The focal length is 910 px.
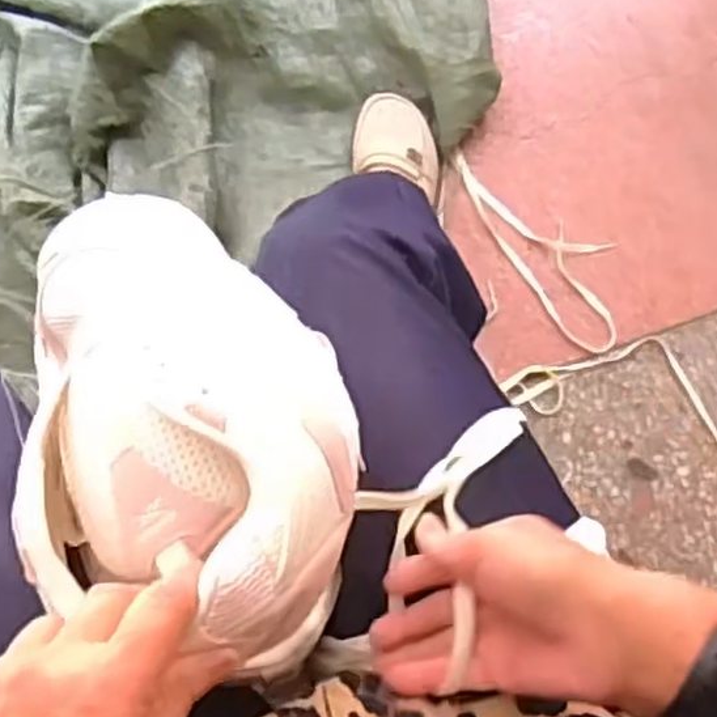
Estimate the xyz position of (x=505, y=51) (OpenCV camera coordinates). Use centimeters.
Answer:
(16.4, -33.5, 102.8)

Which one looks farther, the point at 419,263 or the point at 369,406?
the point at 419,263

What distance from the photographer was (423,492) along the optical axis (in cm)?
43.7

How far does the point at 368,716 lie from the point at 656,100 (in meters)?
0.815

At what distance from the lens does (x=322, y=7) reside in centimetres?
98.1

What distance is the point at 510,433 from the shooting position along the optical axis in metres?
0.442

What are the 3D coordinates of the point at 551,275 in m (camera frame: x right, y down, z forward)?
(0.204, -0.086, 0.958)

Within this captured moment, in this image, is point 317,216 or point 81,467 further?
point 317,216

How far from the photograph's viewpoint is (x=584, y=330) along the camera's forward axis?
0.947m

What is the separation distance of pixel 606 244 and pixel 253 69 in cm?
41.3

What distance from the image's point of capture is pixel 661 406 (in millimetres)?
931

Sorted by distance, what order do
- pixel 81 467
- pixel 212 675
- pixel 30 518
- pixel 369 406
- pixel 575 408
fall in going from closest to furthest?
pixel 212 675
pixel 30 518
pixel 81 467
pixel 369 406
pixel 575 408

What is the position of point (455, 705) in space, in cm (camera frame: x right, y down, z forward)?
(4.4, 15.7, 39.7)

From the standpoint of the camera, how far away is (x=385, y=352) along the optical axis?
47.7cm

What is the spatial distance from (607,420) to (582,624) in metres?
0.622

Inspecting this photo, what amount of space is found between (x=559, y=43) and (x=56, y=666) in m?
0.925

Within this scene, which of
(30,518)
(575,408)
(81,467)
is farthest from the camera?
(575,408)

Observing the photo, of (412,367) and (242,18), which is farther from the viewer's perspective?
(242,18)

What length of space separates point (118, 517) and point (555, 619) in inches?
7.29

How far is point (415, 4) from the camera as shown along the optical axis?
95.5cm

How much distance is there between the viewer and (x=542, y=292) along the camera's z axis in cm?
95.5

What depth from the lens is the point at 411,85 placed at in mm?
993

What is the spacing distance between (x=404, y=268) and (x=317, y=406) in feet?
0.578
